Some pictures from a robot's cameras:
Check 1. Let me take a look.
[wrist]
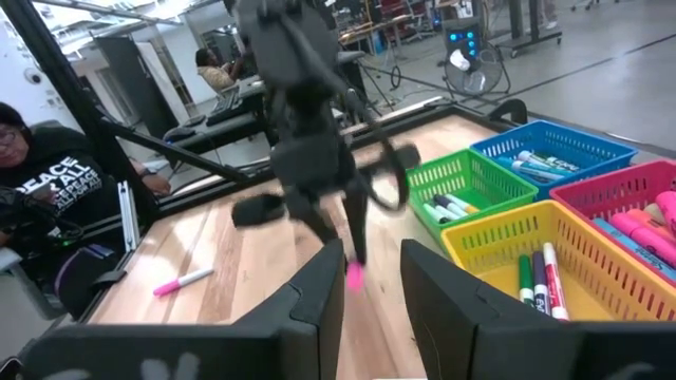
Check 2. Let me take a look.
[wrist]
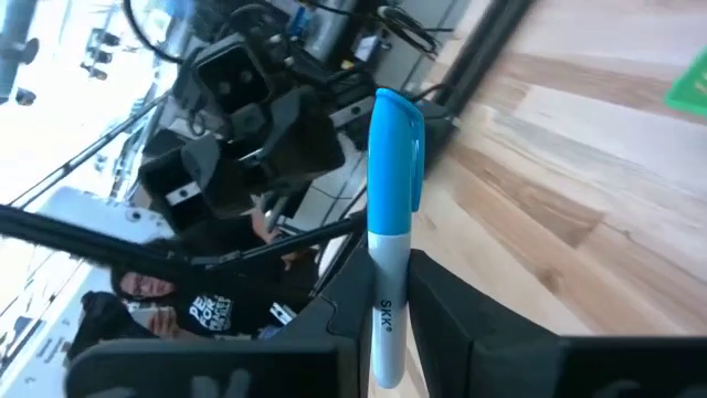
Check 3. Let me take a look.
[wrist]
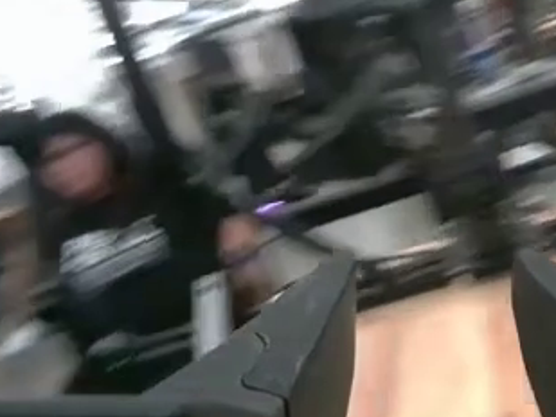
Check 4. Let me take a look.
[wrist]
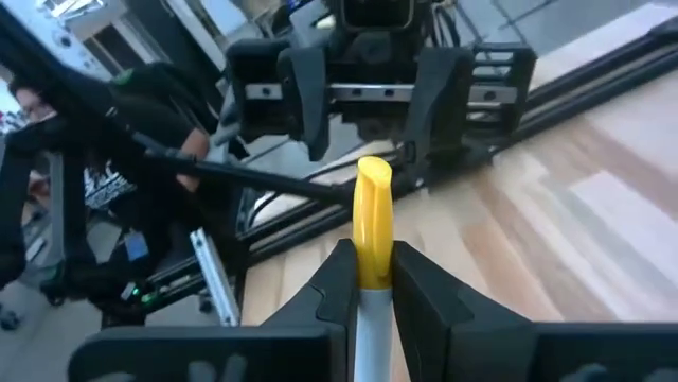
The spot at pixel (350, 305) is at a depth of 68 millimeters.
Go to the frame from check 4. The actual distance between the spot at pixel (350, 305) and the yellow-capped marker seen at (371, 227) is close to 31 millimeters.
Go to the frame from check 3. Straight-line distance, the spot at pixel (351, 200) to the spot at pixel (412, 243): 360 millimeters.
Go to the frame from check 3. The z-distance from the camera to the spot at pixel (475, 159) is 678 millimeters.
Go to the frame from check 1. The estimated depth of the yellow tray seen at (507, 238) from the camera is 332 millimeters.
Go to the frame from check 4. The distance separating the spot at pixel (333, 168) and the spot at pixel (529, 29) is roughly 2421 millimeters.
